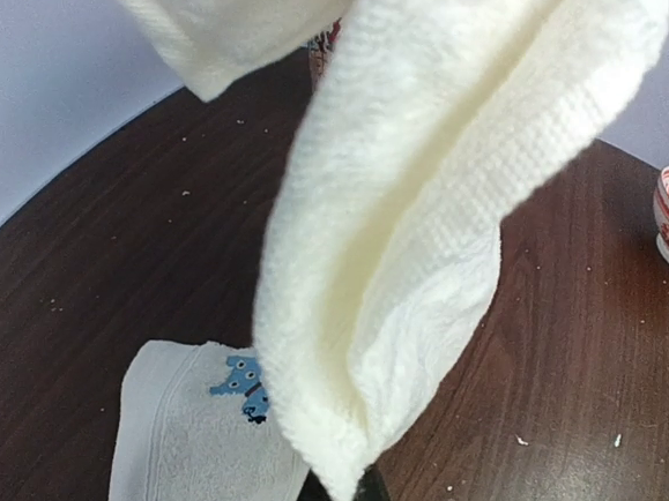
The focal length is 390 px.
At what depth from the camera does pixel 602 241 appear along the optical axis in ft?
0.907

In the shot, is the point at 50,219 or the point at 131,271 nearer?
the point at 131,271

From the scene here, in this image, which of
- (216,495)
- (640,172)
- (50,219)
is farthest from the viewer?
(640,172)

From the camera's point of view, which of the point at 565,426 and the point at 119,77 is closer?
the point at 565,426

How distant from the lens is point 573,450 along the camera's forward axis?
17.1 cm

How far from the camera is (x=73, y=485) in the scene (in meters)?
0.153

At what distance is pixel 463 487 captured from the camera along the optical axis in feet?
0.535

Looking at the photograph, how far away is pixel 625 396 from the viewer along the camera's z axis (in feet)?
0.618

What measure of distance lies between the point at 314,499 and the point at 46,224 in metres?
0.339

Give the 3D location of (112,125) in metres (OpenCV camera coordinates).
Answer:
(-0.256, -0.147, 0.386)

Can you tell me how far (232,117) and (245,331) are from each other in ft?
0.825

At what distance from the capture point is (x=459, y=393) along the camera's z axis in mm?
198

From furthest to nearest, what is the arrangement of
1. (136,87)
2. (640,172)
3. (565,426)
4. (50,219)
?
1. (136,87)
2. (640,172)
3. (50,219)
4. (565,426)

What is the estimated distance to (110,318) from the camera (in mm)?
225

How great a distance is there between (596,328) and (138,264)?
32.5cm

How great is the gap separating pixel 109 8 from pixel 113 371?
0.382 meters

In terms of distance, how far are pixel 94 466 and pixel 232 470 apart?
8.2 centimetres

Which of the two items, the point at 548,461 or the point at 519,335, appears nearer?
the point at 548,461

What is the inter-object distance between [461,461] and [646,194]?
14.02 inches

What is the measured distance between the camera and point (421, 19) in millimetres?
44

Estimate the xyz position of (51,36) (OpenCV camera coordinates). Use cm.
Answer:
(-28.6, -22.0, 28.2)

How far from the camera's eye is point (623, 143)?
15.04 inches

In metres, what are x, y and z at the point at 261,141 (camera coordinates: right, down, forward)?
(-0.068, -0.102, 0.350)
